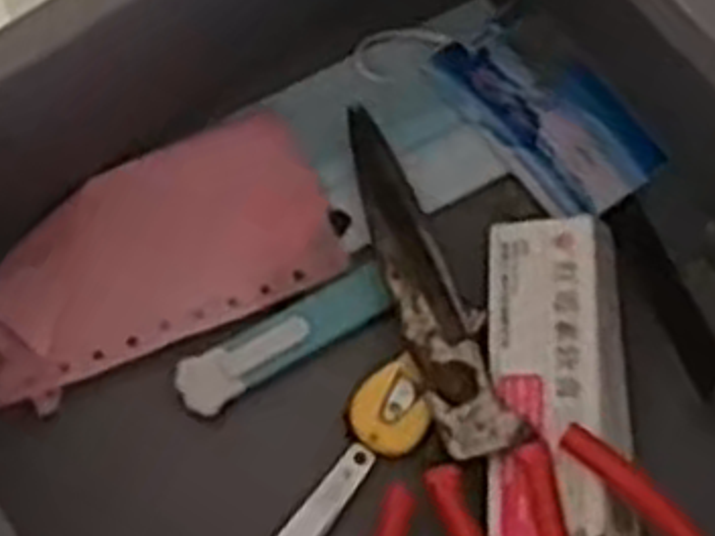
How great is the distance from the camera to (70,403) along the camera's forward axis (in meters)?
0.477

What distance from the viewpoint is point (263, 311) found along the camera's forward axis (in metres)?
0.491

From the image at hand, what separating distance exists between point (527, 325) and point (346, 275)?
0.066 m

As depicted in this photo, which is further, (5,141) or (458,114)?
(458,114)

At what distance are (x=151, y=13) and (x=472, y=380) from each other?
16.0 cm

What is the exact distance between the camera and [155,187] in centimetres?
50.2

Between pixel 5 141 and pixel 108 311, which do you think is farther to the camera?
pixel 108 311

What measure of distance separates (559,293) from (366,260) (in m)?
0.069

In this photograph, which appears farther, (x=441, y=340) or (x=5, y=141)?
(x=441, y=340)

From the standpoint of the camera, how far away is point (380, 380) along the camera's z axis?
1.586 feet

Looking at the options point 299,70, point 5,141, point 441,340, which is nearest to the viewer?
point 5,141

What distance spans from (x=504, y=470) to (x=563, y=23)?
17.9 cm

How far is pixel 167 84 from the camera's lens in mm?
482

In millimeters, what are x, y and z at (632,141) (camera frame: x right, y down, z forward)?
(101, -47, 523)

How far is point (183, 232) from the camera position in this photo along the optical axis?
0.497m

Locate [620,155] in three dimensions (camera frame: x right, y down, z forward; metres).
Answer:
(0.096, -0.041, 0.519)

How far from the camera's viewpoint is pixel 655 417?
501 mm

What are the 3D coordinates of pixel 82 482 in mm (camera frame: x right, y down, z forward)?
(-94, 73, 476)

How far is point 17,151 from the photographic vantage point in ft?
1.445

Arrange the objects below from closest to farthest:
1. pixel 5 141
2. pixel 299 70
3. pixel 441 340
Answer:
pixel 5 141 → pixel 441 340 → pixel 299 70

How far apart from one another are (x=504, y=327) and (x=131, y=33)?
16.1 centimetres

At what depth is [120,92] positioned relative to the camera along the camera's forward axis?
18.36 inches

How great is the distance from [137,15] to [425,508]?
0.189 metres
